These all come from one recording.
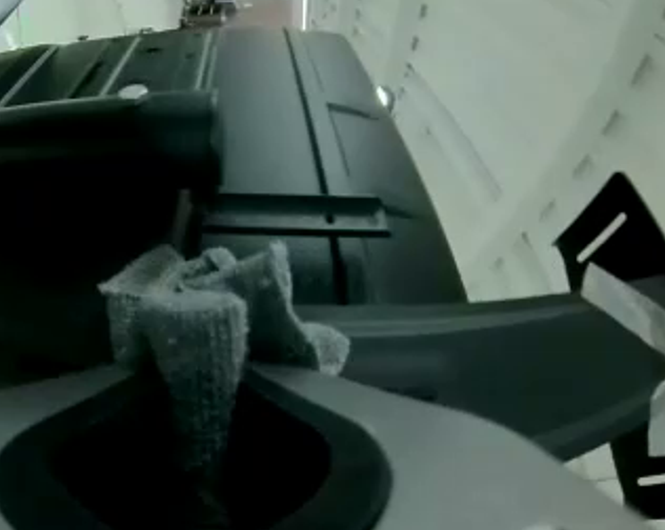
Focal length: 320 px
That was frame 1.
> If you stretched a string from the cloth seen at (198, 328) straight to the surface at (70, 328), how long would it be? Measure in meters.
0.08 m
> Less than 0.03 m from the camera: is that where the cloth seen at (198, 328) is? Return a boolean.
false
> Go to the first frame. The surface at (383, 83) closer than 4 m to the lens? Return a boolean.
true
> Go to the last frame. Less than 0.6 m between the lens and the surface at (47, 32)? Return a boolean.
false
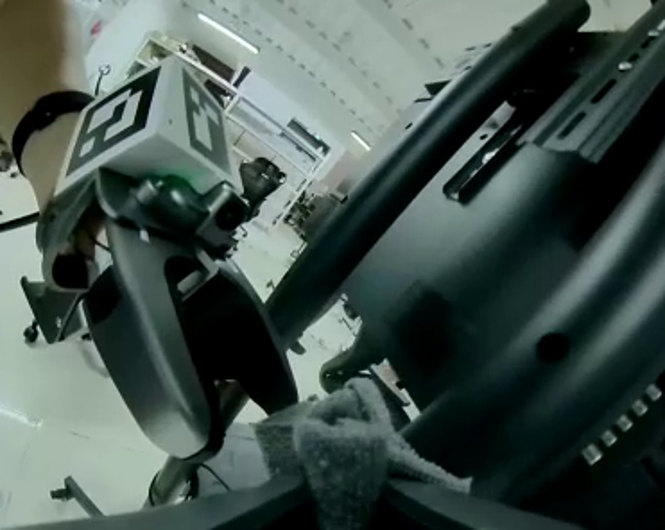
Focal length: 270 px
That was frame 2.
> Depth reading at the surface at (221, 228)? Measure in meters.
0.16 m
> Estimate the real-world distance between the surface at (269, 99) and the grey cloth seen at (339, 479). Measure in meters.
5.93 m
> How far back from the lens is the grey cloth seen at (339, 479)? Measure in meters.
0.07 m
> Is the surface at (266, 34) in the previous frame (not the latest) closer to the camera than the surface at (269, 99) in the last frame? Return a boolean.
true
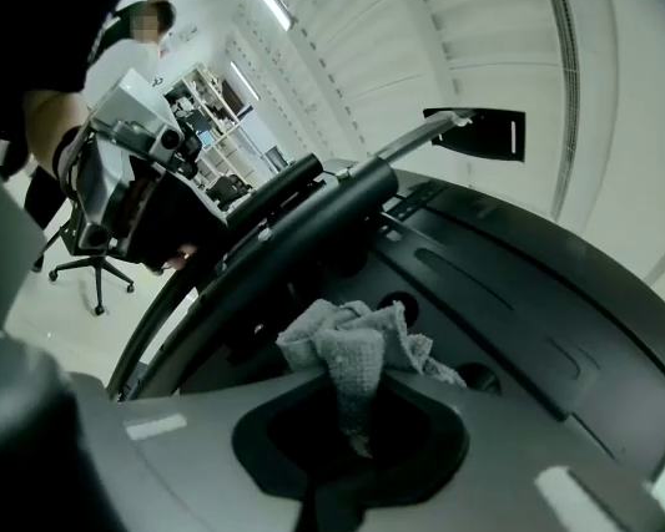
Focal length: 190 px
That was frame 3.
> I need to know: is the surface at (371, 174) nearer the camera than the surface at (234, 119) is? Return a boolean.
true
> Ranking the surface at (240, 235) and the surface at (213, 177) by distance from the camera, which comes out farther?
the surface at (213, 177)
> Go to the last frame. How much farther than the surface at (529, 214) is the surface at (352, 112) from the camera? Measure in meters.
2.05 m
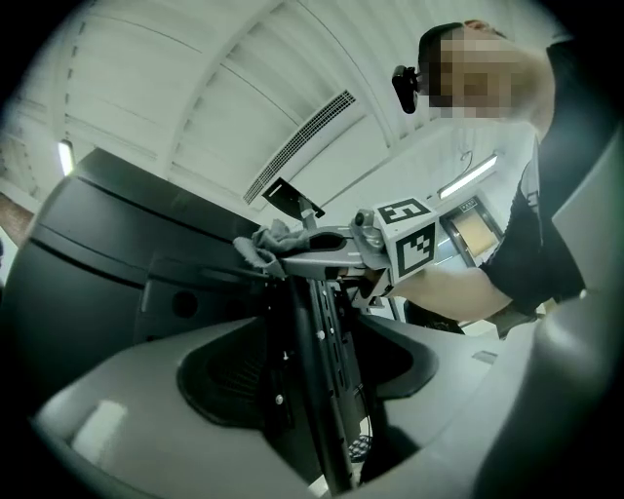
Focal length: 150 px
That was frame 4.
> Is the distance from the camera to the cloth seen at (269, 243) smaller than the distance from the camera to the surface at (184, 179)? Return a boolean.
true
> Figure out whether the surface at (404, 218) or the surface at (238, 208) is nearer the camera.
the surface at (404, 218)
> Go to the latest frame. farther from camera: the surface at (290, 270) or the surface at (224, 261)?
the surface at (224, 261)
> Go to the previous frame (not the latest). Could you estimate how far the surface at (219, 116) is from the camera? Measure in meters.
3.78 m
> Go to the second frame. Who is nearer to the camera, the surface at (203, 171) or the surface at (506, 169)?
the surface at (203, 171)
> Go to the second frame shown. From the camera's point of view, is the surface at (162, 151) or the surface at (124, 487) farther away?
the surface at (124, 487)
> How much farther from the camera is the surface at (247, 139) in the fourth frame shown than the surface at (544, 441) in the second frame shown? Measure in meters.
1.06 m
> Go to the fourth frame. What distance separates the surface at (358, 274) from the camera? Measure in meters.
0.17 m
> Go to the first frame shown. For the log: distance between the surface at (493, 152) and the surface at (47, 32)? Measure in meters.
3.17 m
